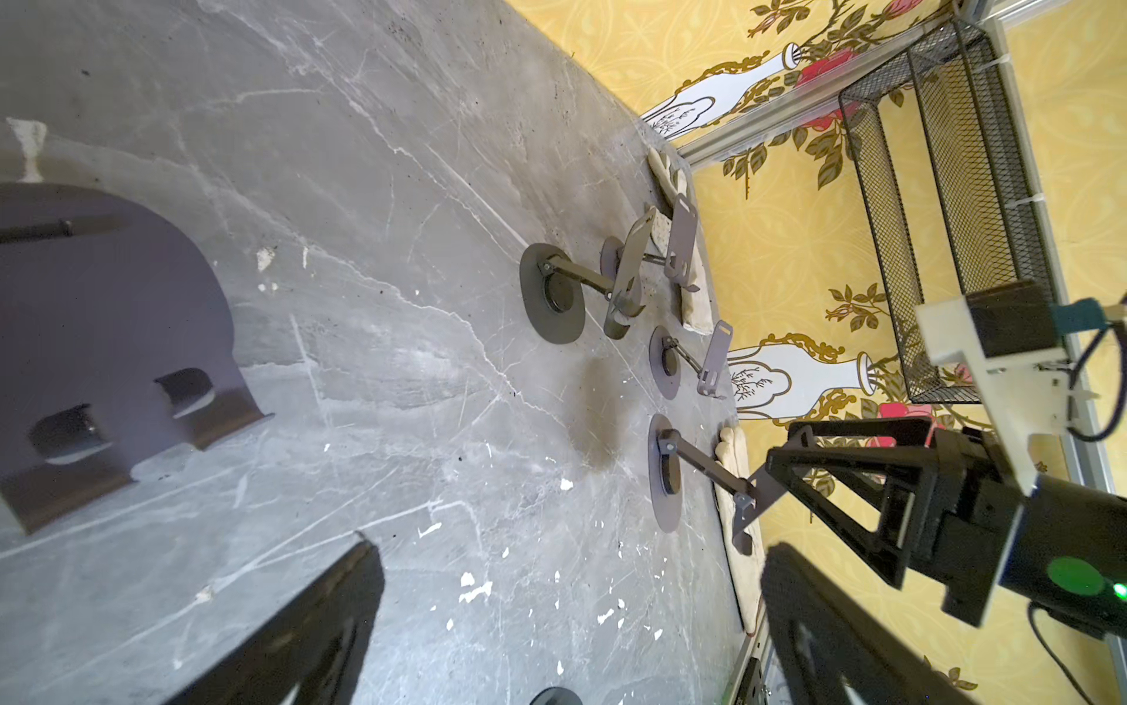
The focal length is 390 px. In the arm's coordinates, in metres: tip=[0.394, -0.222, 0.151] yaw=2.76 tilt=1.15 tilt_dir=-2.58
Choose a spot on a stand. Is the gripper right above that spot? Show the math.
Stand: at (667, 348)
Where the gripper would land: (319, 537)
Gap right in the image ~ 0.360 m
Gap up in the image ~ 0.180 m
Image right, in the arm's axes = (cos(yaw), sin(yaw)) = (cos(2.76), sin(2.76)) = (-0.928, 0.372)
Image up, in the arm's axes = (-sin(yaw), cos(yaw)) = (-0.372, -0.928)
Move = gap right * image right + gap up * image up = 0.360 * (-0.928, 0.372) + 0.180 * (-0.372, -0.928) = (-0.401, -0.033) m
Target = tip + move = (0.394, -0.222) + (-0.401, -0.033) = (-0.007, -0.255) m
Distance to move = sqrt((-0.401)**2 + (-0.033)**2) = 0.402 m
Lined up (within 0.02 m)? 0.402 >= 0.02, so no
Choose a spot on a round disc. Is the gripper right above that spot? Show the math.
Round disc: at (557, 326)
Where the gripper would land: (319, 537)
Gap right in the image ~ 0.155 m
Gap up in the image ~ 0.142 m
Image right, in the arm's axes = (cos(yaw), sin(yaw)) = (cos(2.76), sin(2.76)) = (-0.928, 0.372)
Image up, in the arm's axes = (-sin(yaw), cos(yaw)) = (-0.372, -0.928)
Move = gap right * image right + gap up * image up = 0.155 * (-0.928, 0.372) + 0.142 * (-0.372, -0.928) = (-0.197, -0.074) m
Target = tip + move = (0.394, -0.222) + (-0.197, -0.074) = (0.197, -0.296) m
Distance to move = sqrt((-0.197)**2 + (-0.074)**2) = 0.210 m
Lined up (within 0.02 m)? 0.210 >= 0.02, so no
